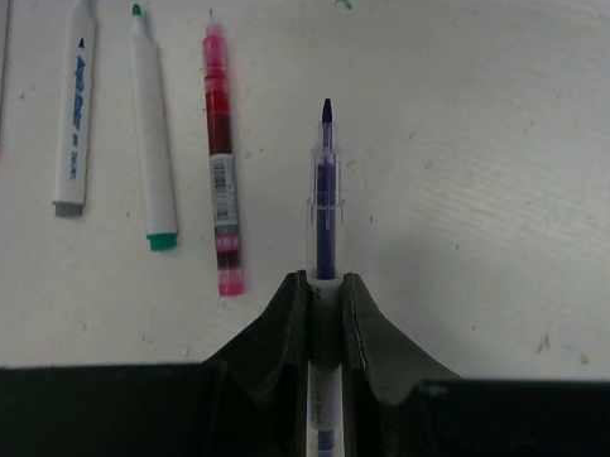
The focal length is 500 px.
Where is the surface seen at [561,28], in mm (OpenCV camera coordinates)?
(100, -78, 185)

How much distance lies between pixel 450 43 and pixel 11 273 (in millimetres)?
222

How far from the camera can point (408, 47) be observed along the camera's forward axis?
199 mm

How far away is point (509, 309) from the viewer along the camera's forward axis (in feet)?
0.61

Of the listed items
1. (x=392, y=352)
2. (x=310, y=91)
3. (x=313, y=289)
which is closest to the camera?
(x=392, y=352)

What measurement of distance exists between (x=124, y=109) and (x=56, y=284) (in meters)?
0.09

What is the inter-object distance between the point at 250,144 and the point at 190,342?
0.09m

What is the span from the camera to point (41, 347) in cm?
23.3

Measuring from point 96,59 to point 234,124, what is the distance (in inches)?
3.00

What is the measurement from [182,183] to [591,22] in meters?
0.18

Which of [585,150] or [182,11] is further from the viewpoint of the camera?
[182,11]

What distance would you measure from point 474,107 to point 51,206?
0.19m

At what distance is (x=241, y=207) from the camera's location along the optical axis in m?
0.21

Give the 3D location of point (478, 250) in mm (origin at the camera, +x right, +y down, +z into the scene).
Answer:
(67, 9, 191)

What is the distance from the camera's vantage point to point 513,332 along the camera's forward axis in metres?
0.19

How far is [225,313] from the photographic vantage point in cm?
21.3

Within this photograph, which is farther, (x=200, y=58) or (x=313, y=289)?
(x=200, y=58)

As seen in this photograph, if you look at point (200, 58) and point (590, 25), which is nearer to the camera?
point (590, 25)

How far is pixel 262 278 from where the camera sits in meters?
0.21

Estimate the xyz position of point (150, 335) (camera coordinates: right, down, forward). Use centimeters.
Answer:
(-6.7, 4.6, 22.1)

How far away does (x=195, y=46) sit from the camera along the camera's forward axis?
0.22 m

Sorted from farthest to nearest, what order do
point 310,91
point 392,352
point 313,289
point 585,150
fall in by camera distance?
point 310,91
point 585,150
point 313,289
point 392,352

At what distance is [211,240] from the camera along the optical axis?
21.6 centimetres
